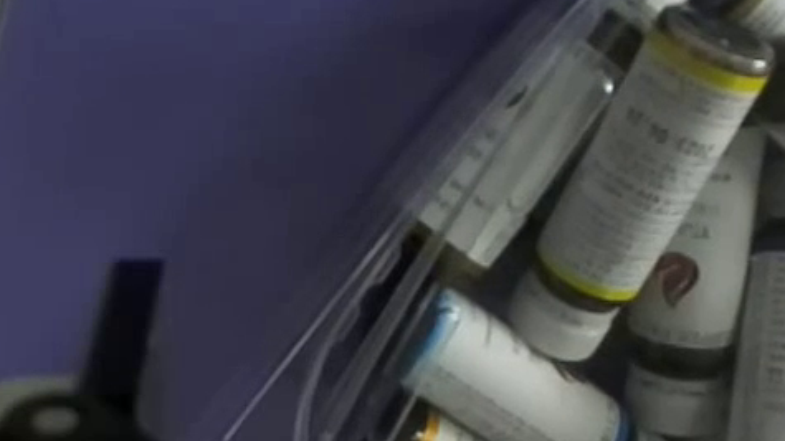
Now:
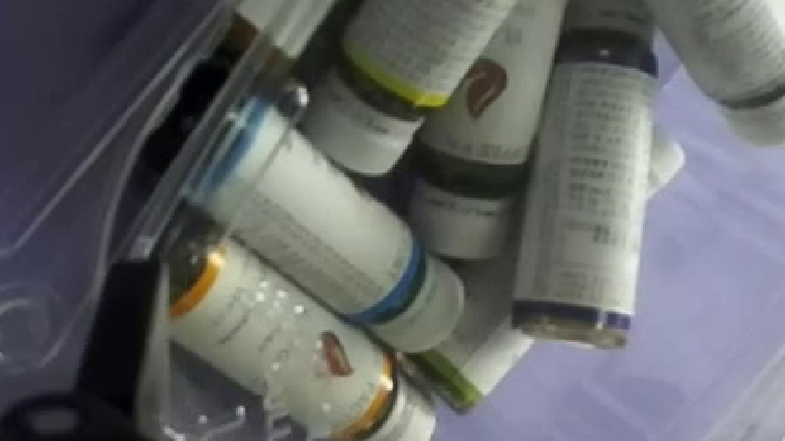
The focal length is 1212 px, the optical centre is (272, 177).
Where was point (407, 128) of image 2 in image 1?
[601, 319]
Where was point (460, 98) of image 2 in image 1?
[654, 289]
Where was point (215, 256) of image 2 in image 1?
[427, 434]
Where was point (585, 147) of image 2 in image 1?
[783, 333]
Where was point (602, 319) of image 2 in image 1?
out of view
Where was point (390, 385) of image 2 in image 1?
out of view
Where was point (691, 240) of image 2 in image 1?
out of view
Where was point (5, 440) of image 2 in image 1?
on the gripper
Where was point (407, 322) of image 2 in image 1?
out of view
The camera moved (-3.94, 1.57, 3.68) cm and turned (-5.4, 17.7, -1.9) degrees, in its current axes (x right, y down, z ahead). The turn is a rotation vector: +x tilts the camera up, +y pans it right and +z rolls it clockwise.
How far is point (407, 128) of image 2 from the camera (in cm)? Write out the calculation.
Match in image 1: (601, 319)
Lens distortion: small
Corrected for the turn = (601, 319) rotated by (5.4, -17.7, 1.9) degrees = (215, 205)
Parallax in x = 215 - 407 = -192 px
Pixels from centre = 215 - 272 = -57 px
Depth = (focal length × move right - pixels from centre × move ahead) / parallax = (1212 × (-3.94) - (-57) × 3.68) / (-192) = (-4775.28 - (-209.76)) / (-192) = -4565.52 / (-192) = 23.8 cm
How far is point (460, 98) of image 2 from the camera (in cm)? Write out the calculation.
Match in image 1: (654, 289)
Lens distortion: small
Corrected for the turn = (654, 289) rotated by (5.4, -17.7, 1.9) degrees = (265, 177)
Parallax in x = 265 - 460 = -195 px
Pixels from centre = 265 - 272 = -7 px
Depth = (focal length × move right - pixels from centre × move ahead) / parallax = (1212 × (-3.94) - (-7) × 3.68) / (-195) = (-4775.28 - (-25.76)) / (-195) = -4749.52 / (-195) = 24.4 cm
